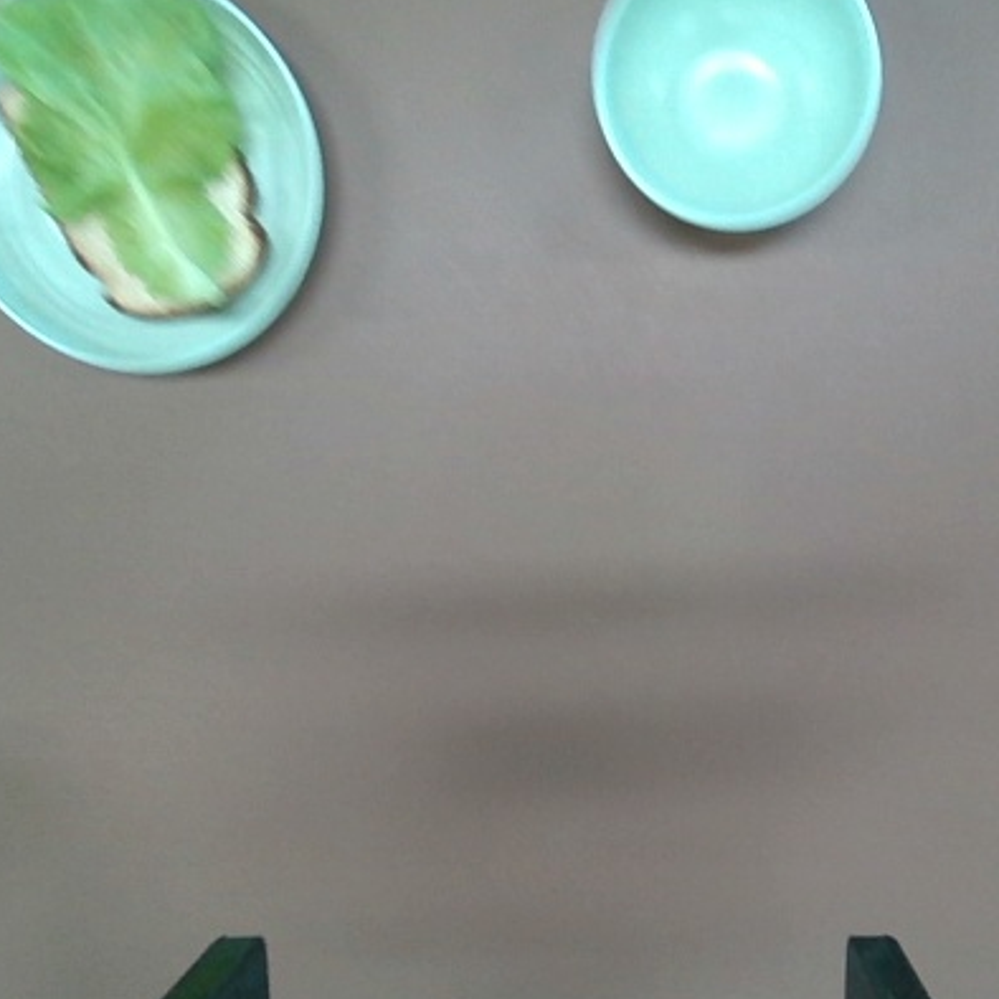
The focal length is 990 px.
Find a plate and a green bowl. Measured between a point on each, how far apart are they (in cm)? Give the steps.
Plate: pixel (1, 234), depth ≈ 52.1 cm
Green bowl: pixel (734, 77), depth ≈ 50.4 cm
Gap in the image plane ≈ 39.7 cm
Depth gap = 52.1 − 50.4 = 1.7 cm
Distance = √(gap in the image plane² + depth gap²) = √(39.7² + 1.7²) = 39.7 cm
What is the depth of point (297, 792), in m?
0.598
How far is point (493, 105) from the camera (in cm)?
51.5
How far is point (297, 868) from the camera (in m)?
0.608
